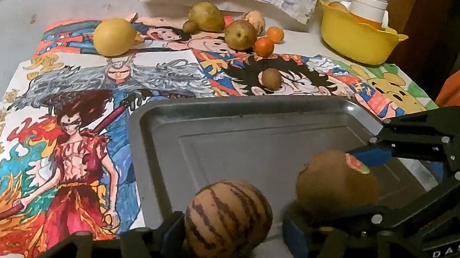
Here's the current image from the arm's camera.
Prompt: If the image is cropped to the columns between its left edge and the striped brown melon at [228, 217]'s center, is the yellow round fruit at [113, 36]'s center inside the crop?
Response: yes

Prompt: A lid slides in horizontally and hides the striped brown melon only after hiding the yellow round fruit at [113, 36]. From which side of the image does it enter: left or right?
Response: left

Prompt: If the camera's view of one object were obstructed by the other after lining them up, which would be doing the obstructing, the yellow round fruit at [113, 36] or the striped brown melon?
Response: the striped brown melon

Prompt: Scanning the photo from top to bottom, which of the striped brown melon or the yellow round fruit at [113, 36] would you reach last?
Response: the striped brown melon

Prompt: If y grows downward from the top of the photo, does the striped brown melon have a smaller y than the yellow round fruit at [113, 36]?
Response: no

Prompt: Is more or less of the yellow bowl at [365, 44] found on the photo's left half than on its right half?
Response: less

